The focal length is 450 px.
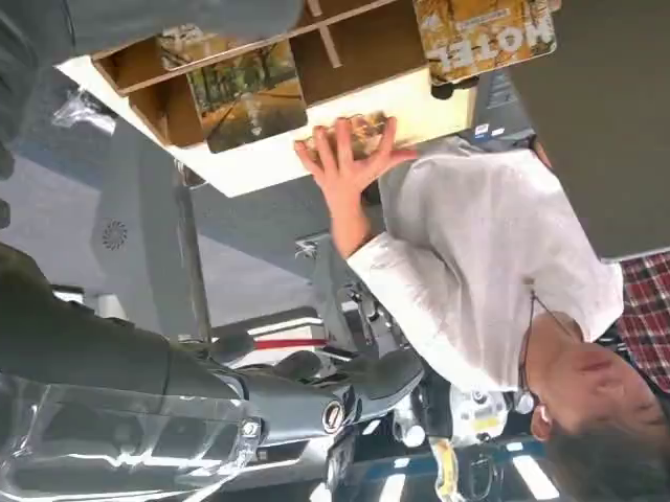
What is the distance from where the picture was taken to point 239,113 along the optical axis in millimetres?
225

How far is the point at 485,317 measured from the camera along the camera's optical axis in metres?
0.787

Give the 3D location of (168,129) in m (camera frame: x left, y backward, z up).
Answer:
(0.090, -0.240, 0.066)

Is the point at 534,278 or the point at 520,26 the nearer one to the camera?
the point at 520,26

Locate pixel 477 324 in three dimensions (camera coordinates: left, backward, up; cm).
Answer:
(-24.3, -78.5, -12.6)

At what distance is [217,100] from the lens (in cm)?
22.5

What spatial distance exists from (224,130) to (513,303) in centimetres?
69.3

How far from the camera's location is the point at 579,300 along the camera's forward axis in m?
0.802

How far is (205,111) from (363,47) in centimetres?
8.4

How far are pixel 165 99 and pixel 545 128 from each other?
25.5 cm

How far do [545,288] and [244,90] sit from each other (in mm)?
728

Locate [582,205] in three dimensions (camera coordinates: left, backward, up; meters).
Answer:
(-0.154, -0.290, 0.029)

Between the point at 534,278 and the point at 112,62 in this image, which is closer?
the point at 112,62

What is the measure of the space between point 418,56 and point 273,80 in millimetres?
69

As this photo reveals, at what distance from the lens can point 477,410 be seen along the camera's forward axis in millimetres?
1968

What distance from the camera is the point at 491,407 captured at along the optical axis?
1951 mm

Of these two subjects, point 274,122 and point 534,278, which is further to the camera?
point 534,278

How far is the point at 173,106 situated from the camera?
0.242 m

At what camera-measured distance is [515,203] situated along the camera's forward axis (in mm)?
815

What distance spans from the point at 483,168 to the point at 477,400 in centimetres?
145.2

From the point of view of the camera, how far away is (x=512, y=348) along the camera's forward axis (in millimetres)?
783
